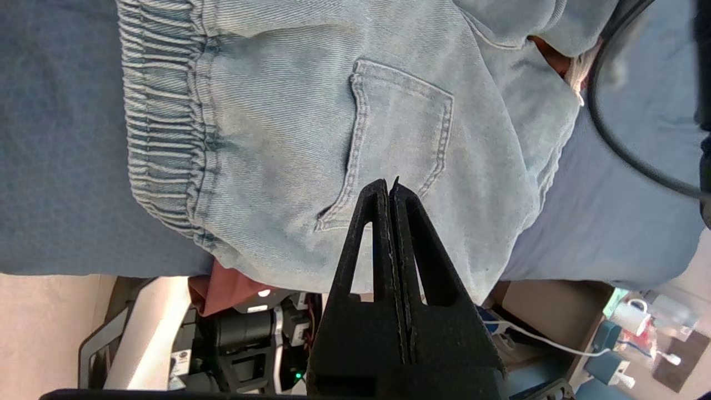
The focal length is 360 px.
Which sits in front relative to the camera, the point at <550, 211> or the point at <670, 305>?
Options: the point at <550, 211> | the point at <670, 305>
the point at <550, 211>
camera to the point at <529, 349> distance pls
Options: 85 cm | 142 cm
142 cm
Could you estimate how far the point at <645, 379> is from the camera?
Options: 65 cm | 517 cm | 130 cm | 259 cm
130 cm
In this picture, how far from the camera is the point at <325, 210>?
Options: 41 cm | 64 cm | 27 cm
27 cm
